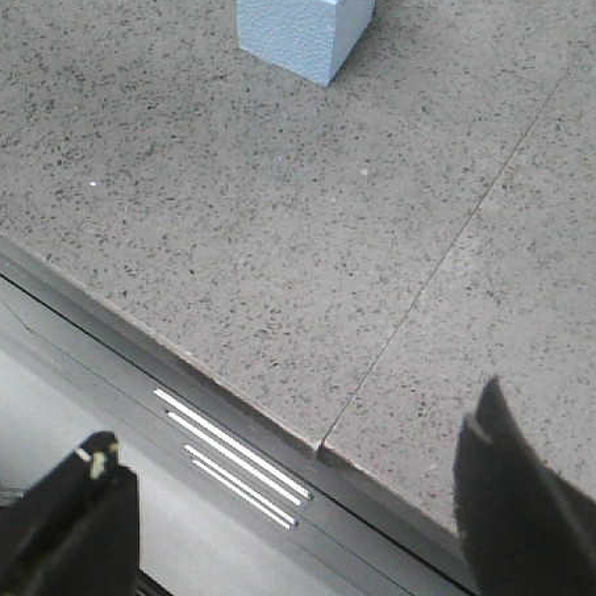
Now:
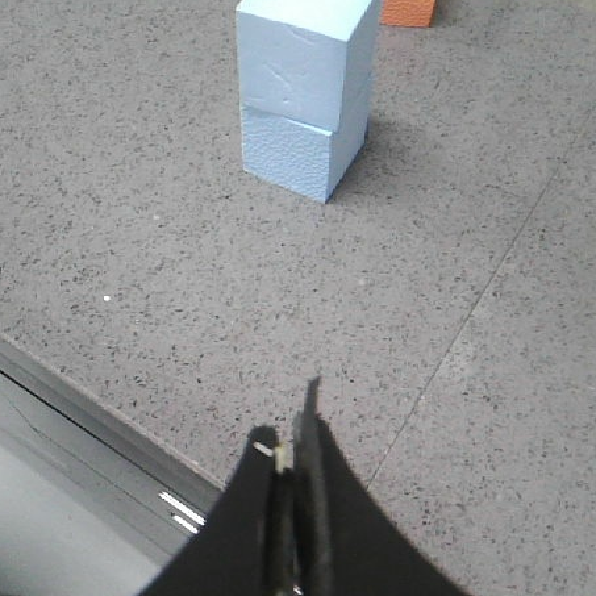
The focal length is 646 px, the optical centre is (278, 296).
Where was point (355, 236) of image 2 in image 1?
[359, 122]
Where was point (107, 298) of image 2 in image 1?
[93, 183]
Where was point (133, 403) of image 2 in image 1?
[123, 293]
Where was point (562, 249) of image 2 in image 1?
[578, 140]
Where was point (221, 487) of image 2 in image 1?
[215, 378]
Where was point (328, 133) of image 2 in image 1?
[333, 2]
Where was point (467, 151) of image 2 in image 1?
[483, 32]
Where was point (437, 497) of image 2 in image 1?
[434, 391]
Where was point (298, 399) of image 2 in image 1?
[294, 292]
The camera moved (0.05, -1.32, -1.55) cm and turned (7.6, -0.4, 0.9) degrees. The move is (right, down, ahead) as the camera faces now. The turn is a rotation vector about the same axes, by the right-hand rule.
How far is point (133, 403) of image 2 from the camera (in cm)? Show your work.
In image 1: (123, 293)
Lens distortion: small
Corrected for the turn = (123, 293) rotated by (-7.6, 0.4, -0.9) degrees = (127, 382)
Shift in y = 382 - 403 = -21 px
Pixels from centre = 382 - 296 = 86 px
Depth = (focal length · move down - pixels from centre · move ahead) / shift = (646 · (-1.32) - 86 · (-1.55)) / (-21) = (-852.72 - (-133.3)) / (-21) = -719.42 / (-21) = 34.3 cm
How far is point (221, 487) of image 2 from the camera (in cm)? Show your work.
In image 1: (215, 378)
Lens distortion: small
Corrected for the turn = (215, 378) rotated by (-7.6, 0.4, -0.9) degrees = (220, 468)
Shift in y = 468 - 487 = -19 px
Pixels from centre = 468 - 296 = 172 px
Depth = (focal length · move down - pixels from centre · move ahead) / shift = (646 · (-1.32) - 172 · (-1.55)) / (-19) = (-852.72 - (-266.6)) / (-19) = -586.12 / (-19) = 30.8 cm
